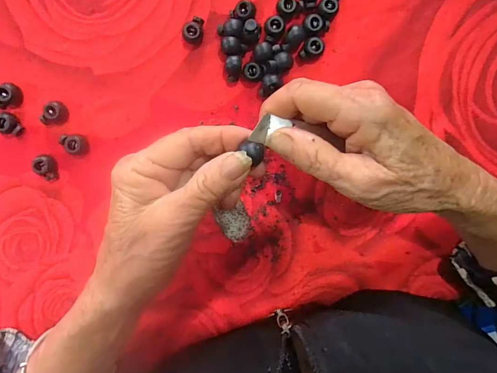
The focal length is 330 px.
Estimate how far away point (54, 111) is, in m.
0.237
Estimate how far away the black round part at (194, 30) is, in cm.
24.5
